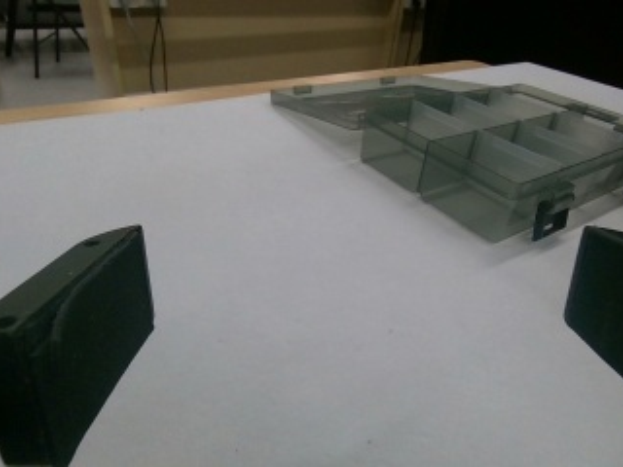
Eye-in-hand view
point-to-point distance the box near (495, 146)–the point at (195, 164): 203 millimetres
depth at the box near (495, 146): 272 millimetres
camera-to-point at (363, 279) distance: 210 millimetres
straight-line distance the point at (150, 164) to the point at (174, 207): 61 millimetres
distance the point at (347, 427) to the point at (363, 279): 80 millimetres
